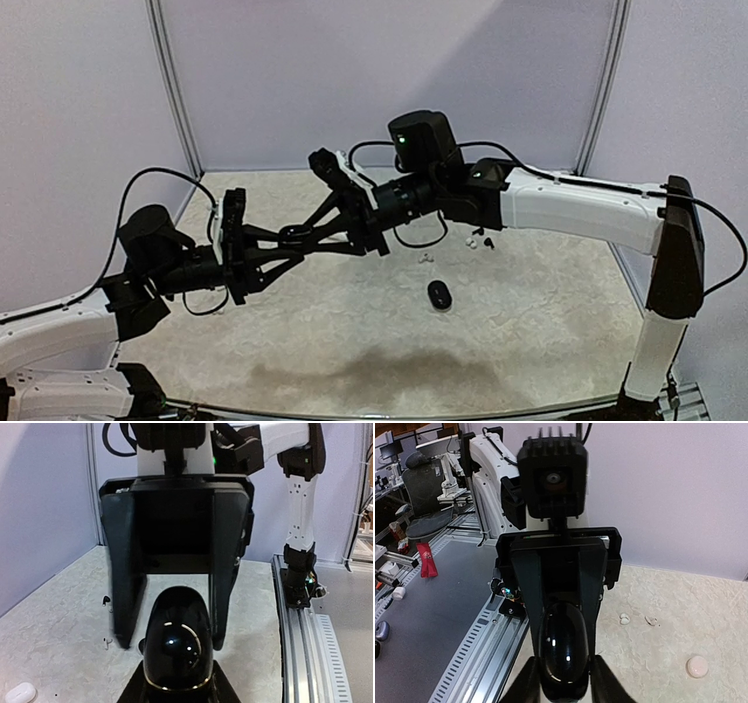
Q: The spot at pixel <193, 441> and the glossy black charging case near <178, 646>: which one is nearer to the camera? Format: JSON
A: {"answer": "glossy black charging case near <178, 646>"}
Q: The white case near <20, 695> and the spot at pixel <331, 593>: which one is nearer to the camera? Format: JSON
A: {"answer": "white case near <20, 695>"}
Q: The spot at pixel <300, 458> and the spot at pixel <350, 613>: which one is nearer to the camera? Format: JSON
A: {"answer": "spot at pixel <300, 458>"}
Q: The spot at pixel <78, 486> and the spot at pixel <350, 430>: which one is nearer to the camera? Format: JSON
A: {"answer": "spot at pixel <350, 430>"}
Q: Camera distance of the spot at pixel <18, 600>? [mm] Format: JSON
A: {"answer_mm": 562}
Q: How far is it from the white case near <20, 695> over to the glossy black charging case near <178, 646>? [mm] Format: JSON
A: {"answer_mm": 403}
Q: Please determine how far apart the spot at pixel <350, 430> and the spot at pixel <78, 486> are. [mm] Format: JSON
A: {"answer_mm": 1015}
